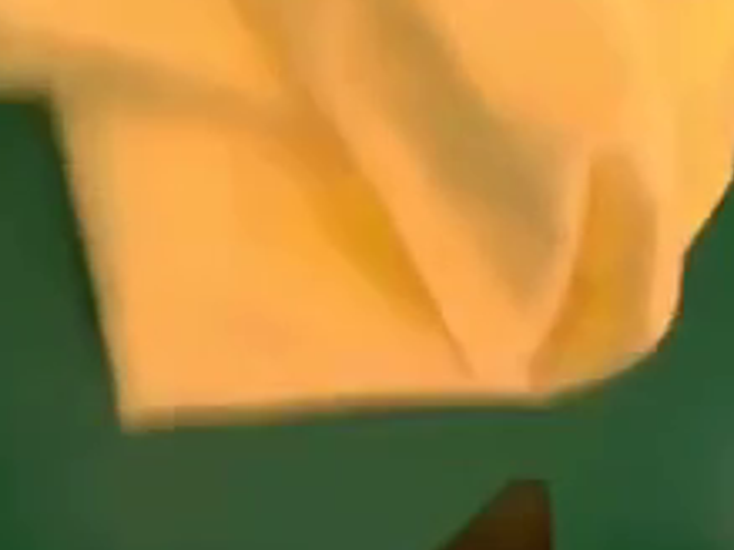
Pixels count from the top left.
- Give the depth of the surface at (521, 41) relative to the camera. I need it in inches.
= 5.4
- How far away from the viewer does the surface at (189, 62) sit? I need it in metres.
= 0.147
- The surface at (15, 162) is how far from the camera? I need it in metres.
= 0.165
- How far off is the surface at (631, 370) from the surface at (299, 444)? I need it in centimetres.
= 7.0
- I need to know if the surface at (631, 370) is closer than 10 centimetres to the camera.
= No
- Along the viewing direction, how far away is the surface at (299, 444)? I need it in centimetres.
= 19.9
